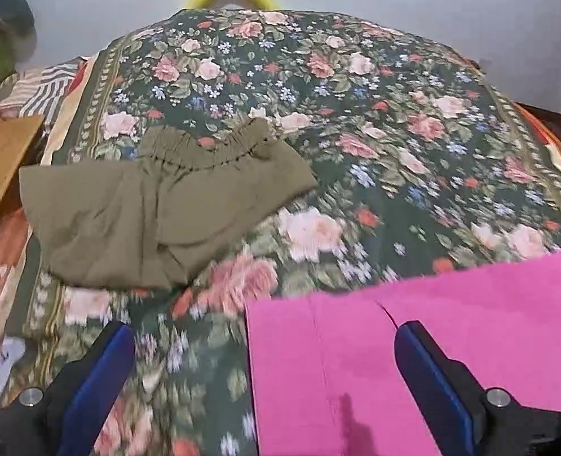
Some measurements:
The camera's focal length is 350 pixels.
<question>Let me know the depth of pixel [299, 80]. I need it in centimetres. Round it.</question>
<answer>53 centimetres</answer>
<question>Can you estimate how far pixel [514, 78] is from pixel [26, 272] in centimetres? Round it.</question>
<answer>223 centimetres</answer>
<question>State how much farther from the camera pixel [251, 43] is than pixel [312, 186]. I need it in centimetres. Round it.</question>
<answer>24 centimetres</answer>
<question>Please compute the straight-line distance between pixel [480, 12] and pixel [534, 57]. I need it in centimetres. Round it.</question>
<answer>53 centimetres</answer>
<question>Find which of pixel [26, 272] and pixel [480, 12] lies farther from the camera.</question>
<answer>pixel [480, 12]</answer>
<question>Could you estimate how far pixel [534, 57] is from the camera in centimetres? Round it.</question>
<answer>140 centimetres</answer>
<question>Checking: how far is pixel [514, 78] from my camera right now in centimetres? Round it.</question>
<answer>152 centimetres</answer>
<question>distance pixel [312, 186] and pixel [299, 80]
I need it in centimetres. Round it.</question>
<answer>30 centimetres</answer>
